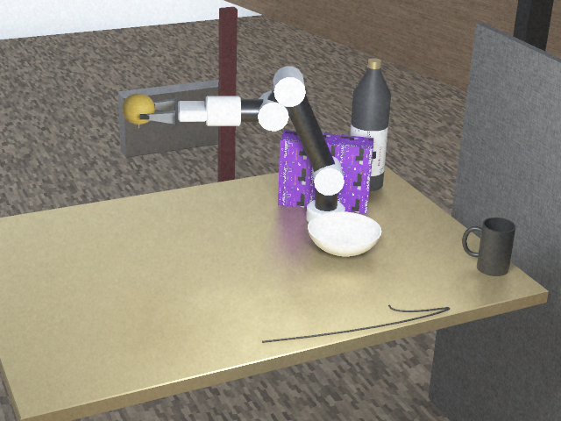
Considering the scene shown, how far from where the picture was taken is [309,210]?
217.9cm

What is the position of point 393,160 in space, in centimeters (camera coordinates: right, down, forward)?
(52.8, -23.2, 463.1)

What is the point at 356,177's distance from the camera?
2211 millimetres

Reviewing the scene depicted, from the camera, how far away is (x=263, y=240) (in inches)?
83.33

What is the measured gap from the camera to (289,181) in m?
2.239

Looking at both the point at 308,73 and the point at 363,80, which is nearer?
the point at 363,80

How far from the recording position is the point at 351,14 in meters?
6.070

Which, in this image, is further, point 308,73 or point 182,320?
point 308,73

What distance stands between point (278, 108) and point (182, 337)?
0.555 m

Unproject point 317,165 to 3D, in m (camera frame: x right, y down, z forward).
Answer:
(0.080, -0.097, 2.124)

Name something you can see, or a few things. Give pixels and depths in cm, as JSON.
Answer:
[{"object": "box", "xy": [301, 171], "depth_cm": 222.3}, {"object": "bottle", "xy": [372, 117], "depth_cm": 226.4}]

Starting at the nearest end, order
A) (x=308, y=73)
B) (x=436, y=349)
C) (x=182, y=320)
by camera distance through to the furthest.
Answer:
(x=182, y=320) → (x=436, y=349) → (x=308, y=73)

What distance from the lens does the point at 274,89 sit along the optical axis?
2.029 m

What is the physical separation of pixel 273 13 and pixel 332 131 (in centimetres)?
197.2

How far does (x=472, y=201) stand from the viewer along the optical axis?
2.647 meters

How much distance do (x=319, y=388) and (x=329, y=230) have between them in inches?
41.55

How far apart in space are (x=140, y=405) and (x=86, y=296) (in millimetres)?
1142

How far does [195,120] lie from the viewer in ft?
6.750
